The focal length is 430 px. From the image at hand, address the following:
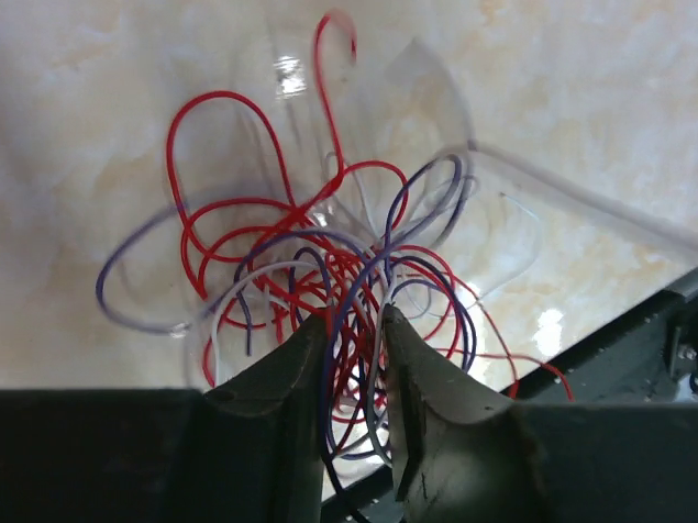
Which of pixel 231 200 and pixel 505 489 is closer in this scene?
pixel 505 489

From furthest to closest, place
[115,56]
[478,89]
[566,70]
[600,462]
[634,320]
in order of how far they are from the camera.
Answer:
1. [634,320]
2. [566,70]
3. [478,89]
4. [115,56]
5. [600,462]

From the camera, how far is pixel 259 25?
0.14m

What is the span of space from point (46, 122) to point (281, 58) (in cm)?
7.2

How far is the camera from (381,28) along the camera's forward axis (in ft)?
0.51

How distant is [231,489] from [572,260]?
0.26 meters

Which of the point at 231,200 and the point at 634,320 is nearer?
the point at 231,200

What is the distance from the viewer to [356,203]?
0.567ft

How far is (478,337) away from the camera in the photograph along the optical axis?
0.778ft

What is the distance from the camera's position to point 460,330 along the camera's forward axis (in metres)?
0.23

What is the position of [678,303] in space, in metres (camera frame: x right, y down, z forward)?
(0.268, 0.034, 0.341)

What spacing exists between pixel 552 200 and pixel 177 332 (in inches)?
7.76

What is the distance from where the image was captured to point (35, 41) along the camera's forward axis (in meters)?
0.11

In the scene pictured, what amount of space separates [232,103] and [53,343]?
9.5 centimetres

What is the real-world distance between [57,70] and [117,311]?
7.3cm

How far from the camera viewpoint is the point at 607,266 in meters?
0.28

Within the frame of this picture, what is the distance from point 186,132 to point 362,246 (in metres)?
0.08

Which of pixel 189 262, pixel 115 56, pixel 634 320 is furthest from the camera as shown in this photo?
pixel 634 320

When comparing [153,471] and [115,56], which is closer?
[153,471]

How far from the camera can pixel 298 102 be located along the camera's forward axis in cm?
14.9

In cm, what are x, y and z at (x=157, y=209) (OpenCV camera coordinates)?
(-6.1, -1.7, 13.8)

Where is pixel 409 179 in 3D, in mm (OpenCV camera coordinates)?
(26, -35, 182)

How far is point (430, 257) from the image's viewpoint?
0.659 feet
